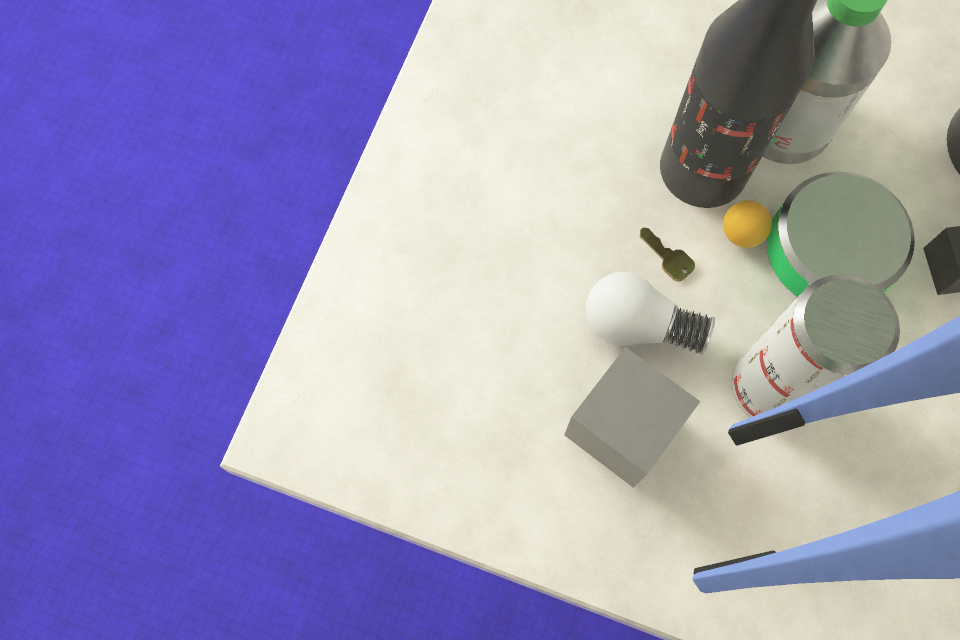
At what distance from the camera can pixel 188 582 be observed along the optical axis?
1.40 metres

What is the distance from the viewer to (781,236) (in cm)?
60.5

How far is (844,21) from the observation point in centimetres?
53.7

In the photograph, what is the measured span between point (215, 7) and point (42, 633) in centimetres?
106.3

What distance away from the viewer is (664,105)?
0.67 meters

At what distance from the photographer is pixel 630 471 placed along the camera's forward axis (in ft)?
1.83

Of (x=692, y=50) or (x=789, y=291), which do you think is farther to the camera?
(x=692, y=50)

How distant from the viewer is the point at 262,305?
152.9cm

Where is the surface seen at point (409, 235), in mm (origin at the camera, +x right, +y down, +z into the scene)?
(-47, -56, 641)

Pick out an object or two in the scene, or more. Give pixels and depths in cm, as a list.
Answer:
- key (669,256): 63.1 cm
- can (816,343): 47.6 cm

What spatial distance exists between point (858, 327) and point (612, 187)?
0.719 ft

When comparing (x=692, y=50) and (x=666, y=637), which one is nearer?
(x=666, y=637)

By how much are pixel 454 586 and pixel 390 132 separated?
892mm

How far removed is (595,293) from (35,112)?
1377 mm

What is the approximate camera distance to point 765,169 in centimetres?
65.5

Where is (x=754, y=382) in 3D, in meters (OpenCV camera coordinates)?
(0.159, 0.036, 0.559)

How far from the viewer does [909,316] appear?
622mm
